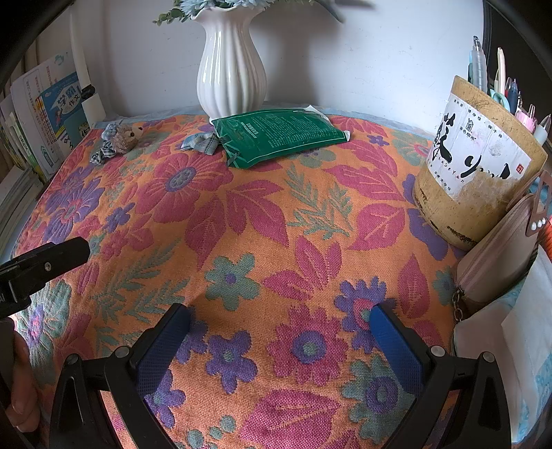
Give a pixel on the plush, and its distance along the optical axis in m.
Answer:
[124, 136], 0.203 m

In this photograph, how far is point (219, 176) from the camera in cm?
17.5

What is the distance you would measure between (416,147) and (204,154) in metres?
0.26

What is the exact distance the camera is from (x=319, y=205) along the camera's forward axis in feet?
0.50

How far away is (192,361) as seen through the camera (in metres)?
0.09

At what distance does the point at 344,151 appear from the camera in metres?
0.20

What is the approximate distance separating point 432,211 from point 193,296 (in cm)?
18.3

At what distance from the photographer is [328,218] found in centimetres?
14.7

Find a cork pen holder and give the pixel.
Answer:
[480, 162]

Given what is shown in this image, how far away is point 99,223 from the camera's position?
0.15m

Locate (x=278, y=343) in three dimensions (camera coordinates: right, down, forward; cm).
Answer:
(0.0, 5.1, 9.9)

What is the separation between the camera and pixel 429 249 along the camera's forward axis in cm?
12.9

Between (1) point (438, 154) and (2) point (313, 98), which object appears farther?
(2) point (313, 98)

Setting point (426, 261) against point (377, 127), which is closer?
point (426, 261)

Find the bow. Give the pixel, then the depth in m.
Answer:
(202, 142), 0.192 m

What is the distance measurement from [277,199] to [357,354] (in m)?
0.12

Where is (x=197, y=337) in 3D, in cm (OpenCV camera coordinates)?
(-4.3, 5.0, 9.9)

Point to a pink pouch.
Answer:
(497, 256)

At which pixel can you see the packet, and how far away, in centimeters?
[279,133], 19.2 centimeters

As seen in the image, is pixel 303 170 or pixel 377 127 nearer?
pixel 303 170

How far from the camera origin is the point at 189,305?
11.0 cm

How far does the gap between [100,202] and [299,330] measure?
0.749 feet
